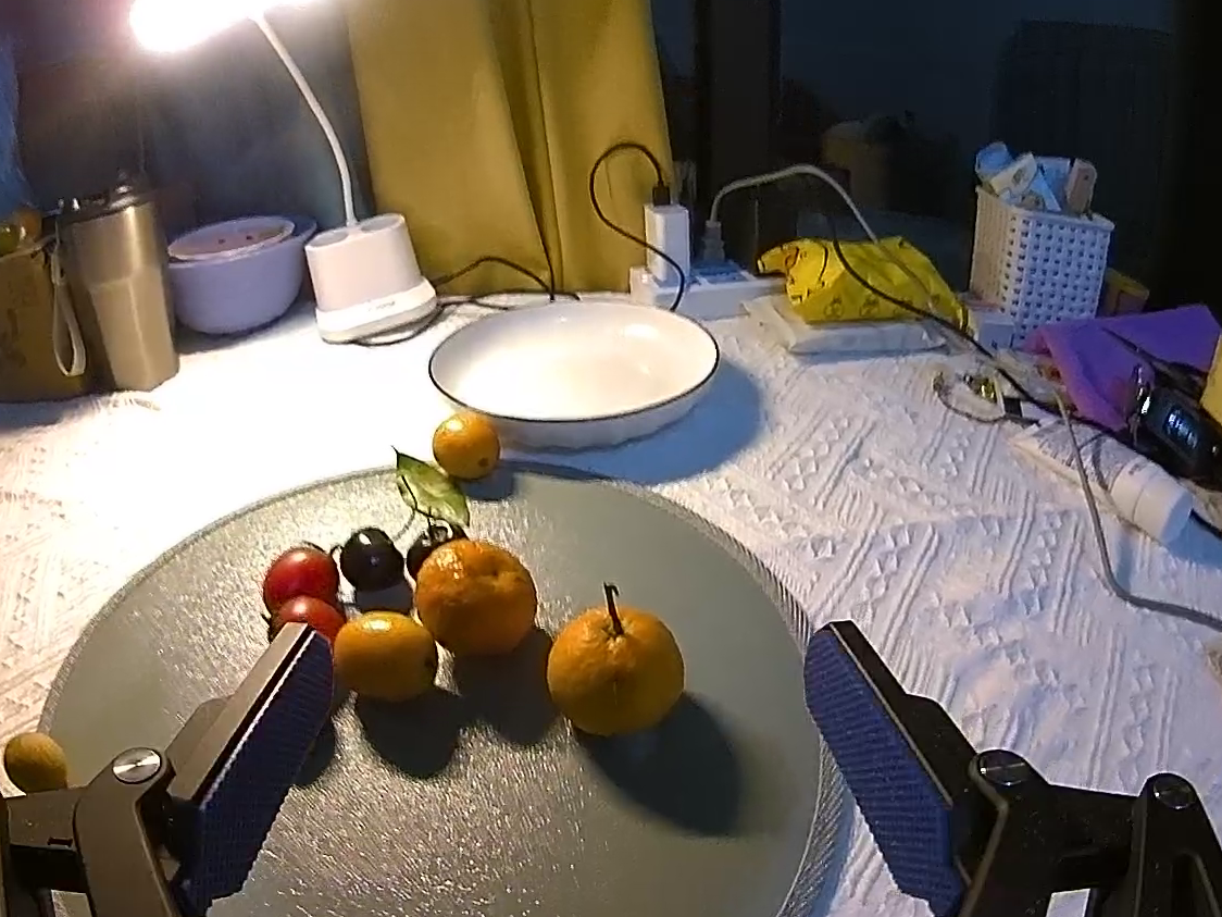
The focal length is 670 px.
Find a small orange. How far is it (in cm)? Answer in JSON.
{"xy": [466, 445], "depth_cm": 32.7}
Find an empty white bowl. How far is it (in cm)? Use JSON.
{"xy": [575, 374], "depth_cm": 43.3}
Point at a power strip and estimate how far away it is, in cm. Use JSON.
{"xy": [687, 276], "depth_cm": 52.9}
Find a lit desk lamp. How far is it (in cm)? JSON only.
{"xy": [361, 287], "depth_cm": 54.1}
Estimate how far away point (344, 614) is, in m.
0.262
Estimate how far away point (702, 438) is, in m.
0.371
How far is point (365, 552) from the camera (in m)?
0.266
